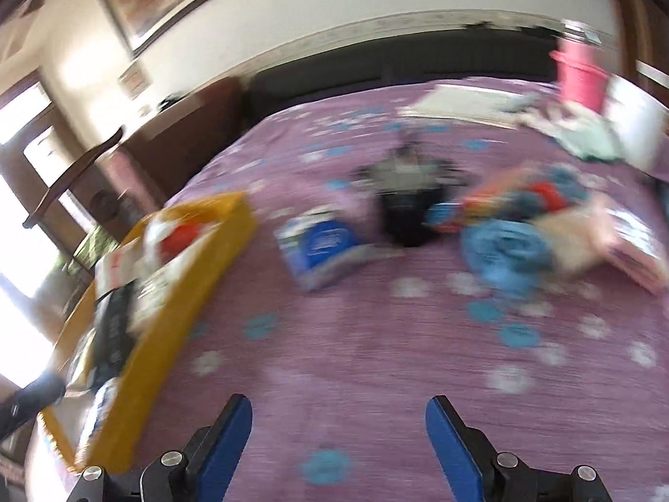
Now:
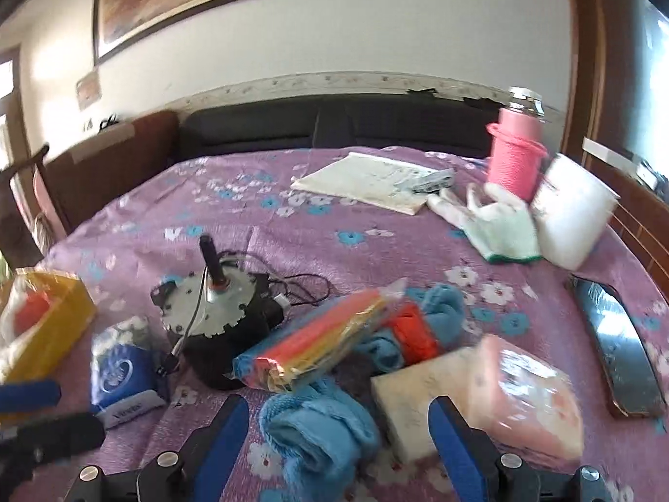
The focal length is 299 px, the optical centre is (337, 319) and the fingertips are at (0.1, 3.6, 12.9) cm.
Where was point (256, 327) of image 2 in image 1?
[438, 191]
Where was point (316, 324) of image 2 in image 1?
[489, 183]
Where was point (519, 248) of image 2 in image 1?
[603, 151]
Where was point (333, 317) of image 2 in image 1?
[499, 180]
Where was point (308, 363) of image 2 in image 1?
[497, 201]
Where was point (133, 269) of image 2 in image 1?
[286, 186]
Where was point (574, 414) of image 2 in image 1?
[665, 257]
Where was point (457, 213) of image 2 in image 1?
[549, 125]
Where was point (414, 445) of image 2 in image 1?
[569, 258]
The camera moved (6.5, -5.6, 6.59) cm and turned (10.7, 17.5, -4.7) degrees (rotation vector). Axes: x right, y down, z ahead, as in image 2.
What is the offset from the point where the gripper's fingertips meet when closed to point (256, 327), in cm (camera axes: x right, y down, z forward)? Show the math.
Match in image 1: (438, 191)
Lens distortion: too large to triangulate
Depth by eye ≈ 15.8 cm
Right of the camera = (x − centre x) × depth ÷ focal length = (256 − 337) × 15.8 ÷ 299 = -4.3 cm
Down from the camera = (y − centre y) × depth ÷ focal length = (327 − 319) × 15.8 ÷ 299 = 0.4 cm
Offset = (right, down, depth) − fingertips = (-4.3, 0.4, 15.8) − (0.1, 3.6, 12.9) = (-4.4, -3.2, 2.9) cm
Between the fingers? no
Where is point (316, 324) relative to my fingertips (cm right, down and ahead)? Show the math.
Match in image 1: (489, 183)
Lens distortion: too large to triangulate
Depth by eye ≈ 14.5 cm
Right of the camera = (x − centre x) × depth ÷ focal length = (316 − 337) × 14.5 ÷ 299 = -1.0 cm
Down from the camera = (y − centre y) × depth ÷ focal length = (324 − 319) × 14.5 ÷ 299 = 0.2 cm
Offset = (right, down, depth) − fingertips = (-1.0, 0.2, 14.5) − (0.1, 3.6, 12.9) = (-1.1, -3.4, 1.6) cm
Between the fingers? no
